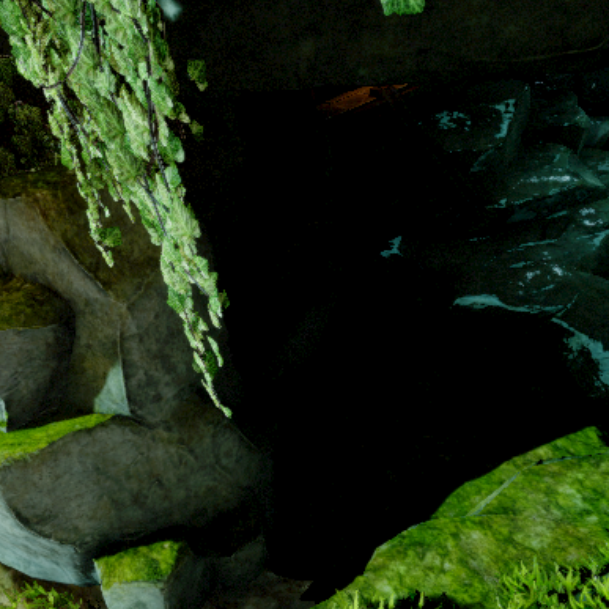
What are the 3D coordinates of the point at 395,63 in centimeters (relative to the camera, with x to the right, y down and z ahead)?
(45, -126, 303)

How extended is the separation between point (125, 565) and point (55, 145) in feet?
14.7

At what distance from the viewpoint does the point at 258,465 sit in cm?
638

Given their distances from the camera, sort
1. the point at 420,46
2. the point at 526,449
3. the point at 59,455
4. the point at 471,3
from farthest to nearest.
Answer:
1. the point at 526,449
2. the point at 59,455
3. the point at 420,46
4. the point at 471,3

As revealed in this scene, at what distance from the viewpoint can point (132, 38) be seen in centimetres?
206

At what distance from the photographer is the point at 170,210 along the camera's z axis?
7.87ft

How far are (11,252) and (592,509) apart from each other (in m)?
7.48

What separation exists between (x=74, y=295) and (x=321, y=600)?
4.71 metres

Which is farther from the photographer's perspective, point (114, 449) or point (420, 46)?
point (114, 449)

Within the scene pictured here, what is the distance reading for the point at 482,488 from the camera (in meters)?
7.15

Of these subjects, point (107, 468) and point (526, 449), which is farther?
point (526, 449)

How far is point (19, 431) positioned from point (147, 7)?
414cm

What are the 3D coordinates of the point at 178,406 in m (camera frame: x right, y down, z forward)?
(-1.44, 1.17, 5.44)

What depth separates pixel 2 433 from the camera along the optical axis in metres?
4.64

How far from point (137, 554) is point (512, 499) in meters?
4.91

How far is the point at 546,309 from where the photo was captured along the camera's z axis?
10127 millimetres

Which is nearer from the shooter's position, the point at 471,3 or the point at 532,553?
the point at 471,3

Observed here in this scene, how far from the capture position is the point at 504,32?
2.71m

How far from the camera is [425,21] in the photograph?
9.19 feet

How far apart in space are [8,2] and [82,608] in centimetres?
607

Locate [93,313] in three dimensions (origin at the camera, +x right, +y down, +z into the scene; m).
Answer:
(-2.11, 0.11, 4.78)

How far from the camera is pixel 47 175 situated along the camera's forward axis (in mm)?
4842

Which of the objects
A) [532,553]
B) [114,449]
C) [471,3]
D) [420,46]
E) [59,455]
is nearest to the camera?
[471,3]
